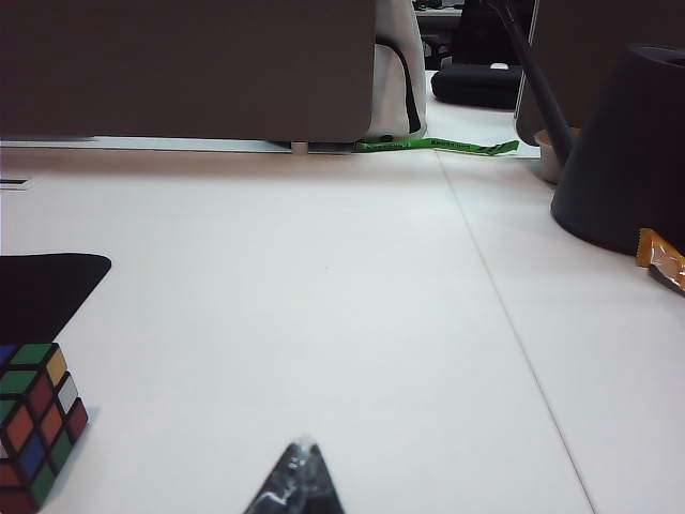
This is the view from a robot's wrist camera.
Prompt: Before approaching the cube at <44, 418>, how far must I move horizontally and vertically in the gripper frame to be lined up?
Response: 144mm to the left / 113mm down.

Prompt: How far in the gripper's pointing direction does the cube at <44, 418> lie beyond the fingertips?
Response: 99mm.

